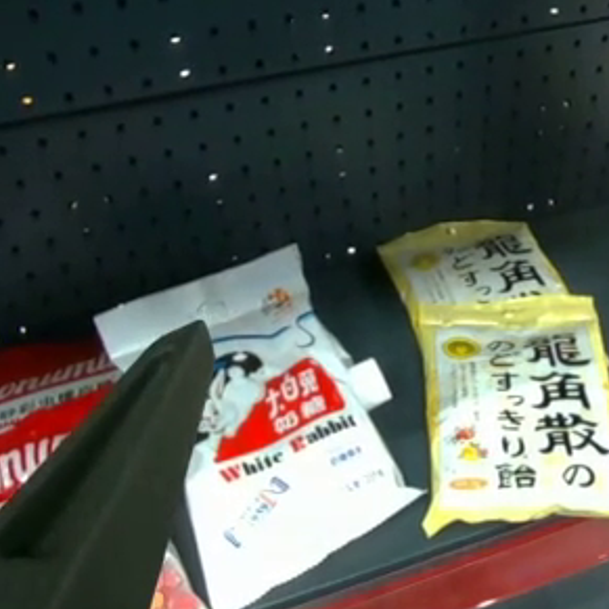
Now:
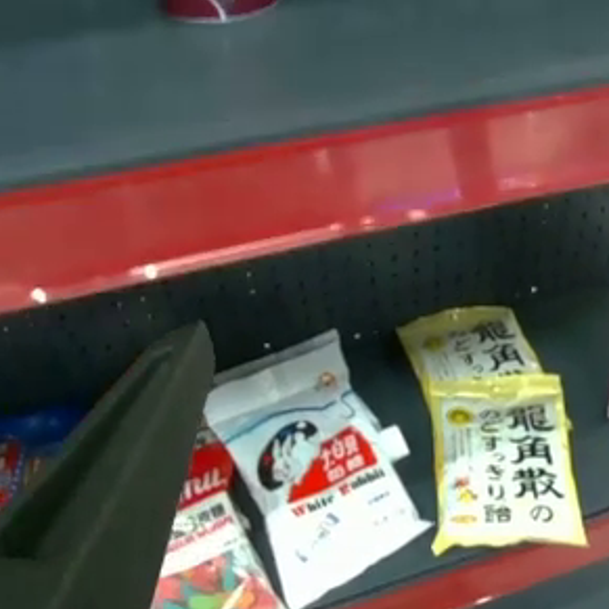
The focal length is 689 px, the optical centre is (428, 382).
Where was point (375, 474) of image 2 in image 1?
[342, 422]
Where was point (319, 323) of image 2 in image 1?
[273, 234]
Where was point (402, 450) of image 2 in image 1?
[382, 394]
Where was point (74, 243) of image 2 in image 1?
out of view
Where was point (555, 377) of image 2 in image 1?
[587, 299]
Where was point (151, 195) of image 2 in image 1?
out of view
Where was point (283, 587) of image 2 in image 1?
[207, 583]
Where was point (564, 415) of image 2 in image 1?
[601, 347]
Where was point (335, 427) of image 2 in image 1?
[287, 361]
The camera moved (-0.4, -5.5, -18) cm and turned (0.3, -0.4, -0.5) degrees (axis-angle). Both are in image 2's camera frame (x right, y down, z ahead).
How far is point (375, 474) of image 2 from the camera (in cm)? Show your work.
Same point in image 1: (342, 422)
Lens distortion: small
With the camera's turn undone = (342, 422) rotated by (-0.3, 0.4, 0.5) degrees = (346, 425)
Shift in y = 425 - 474 = -49 px
Pixels from centre = 425 - 382 = 43 px
Depth = (focal length × move down - pixels from centre × move ahead) / shift = (689 × (-5.5) - 43 × (-18)) / (-49) = (-3789.5 - (-774)) / (-49) = -3015.5 / (-49) = 61.5 cm
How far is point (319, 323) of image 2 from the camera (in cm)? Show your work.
Same point in image 1: (273, 234)
Lens distortion: small
With the camera's turn undone = (273, 234) rotated by (-0.3, 0.4, 0.5) degrees = (279, 237)
Shift in y = 237 - 323 = -86 px
Pixels from centre = 237 - 382 = -145 px
Depth = (focal length × move down - pixels from centre × move ahead) / shift = (689 × (-5.5) - (-145) × (-18)) / (-86) = (-3789.5 - 2610) / (-86) = -6399.5 / (-86) = 74.4 cm
